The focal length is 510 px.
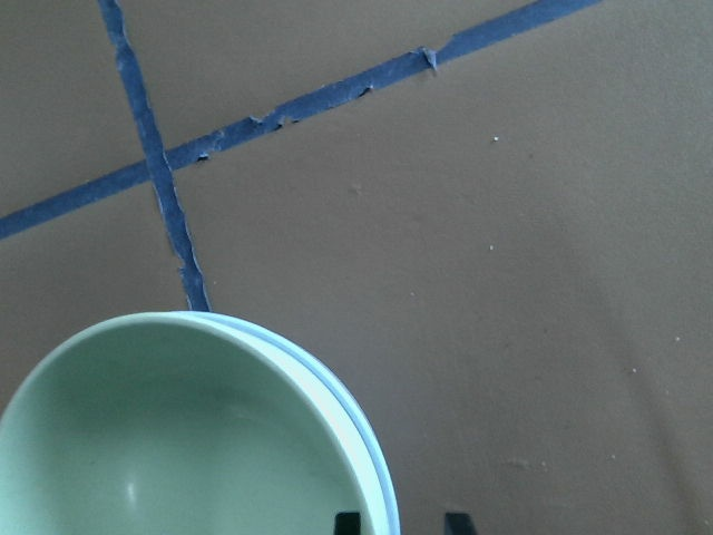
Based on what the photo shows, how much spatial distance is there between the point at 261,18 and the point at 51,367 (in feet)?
0.535

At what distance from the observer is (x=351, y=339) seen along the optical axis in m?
0.211

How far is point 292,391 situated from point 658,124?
0.564 ft

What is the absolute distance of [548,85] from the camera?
0.204 m

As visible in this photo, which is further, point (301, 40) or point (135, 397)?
point (301, 40)

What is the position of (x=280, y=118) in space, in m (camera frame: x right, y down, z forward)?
(-0.033, -0.063, 0.221)

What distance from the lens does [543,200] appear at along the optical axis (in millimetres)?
202

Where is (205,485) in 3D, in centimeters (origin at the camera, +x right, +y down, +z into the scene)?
(-6.0, 8.6, 20.1)

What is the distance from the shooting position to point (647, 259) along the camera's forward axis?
7.66 inches

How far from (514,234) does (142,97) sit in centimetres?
17.3

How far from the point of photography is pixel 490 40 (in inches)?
8.18

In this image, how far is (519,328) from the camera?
20.1 cm

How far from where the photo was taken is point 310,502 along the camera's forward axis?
0.191 metres

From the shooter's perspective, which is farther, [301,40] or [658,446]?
[301,40]

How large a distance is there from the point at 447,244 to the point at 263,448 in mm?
107

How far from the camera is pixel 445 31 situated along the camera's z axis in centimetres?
21.1

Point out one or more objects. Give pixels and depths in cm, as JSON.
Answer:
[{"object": "blue bowl", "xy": [373, 457], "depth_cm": 19.7}]
